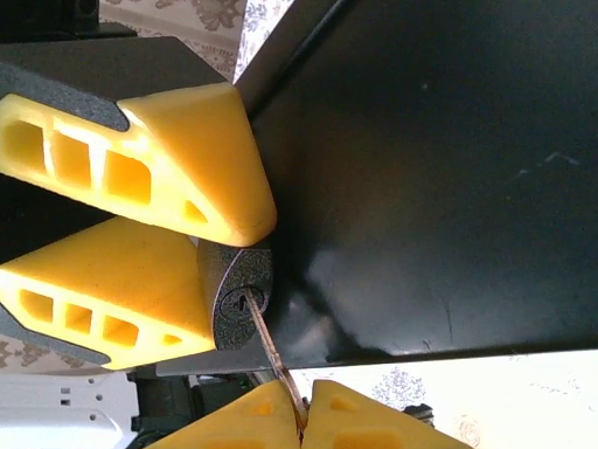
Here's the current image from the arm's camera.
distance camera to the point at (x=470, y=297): 66mm
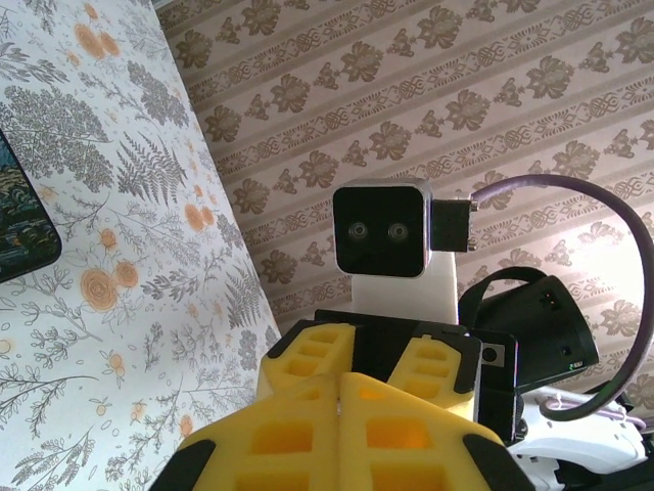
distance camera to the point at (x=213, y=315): 518mm
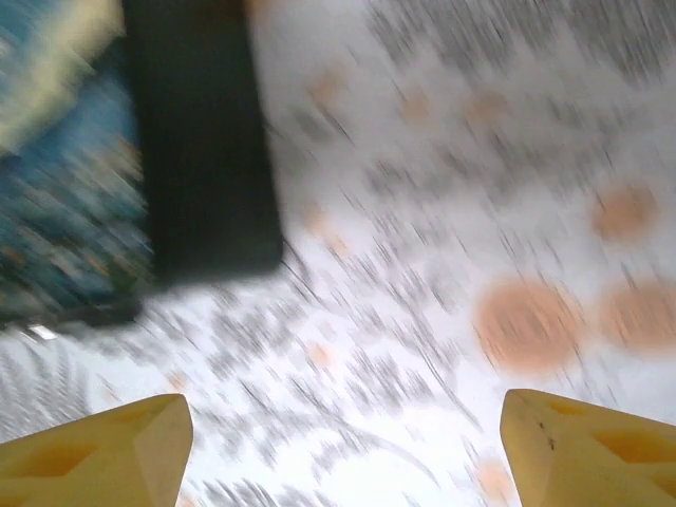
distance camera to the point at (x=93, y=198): 142mm
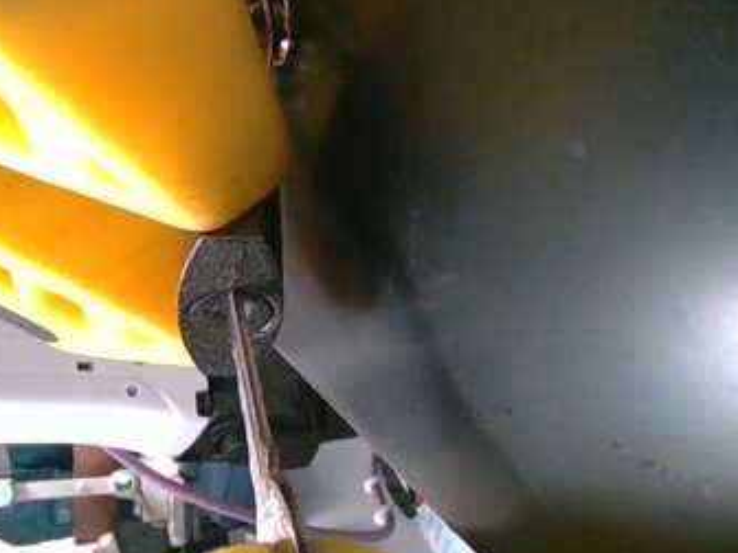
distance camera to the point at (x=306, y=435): 481mm
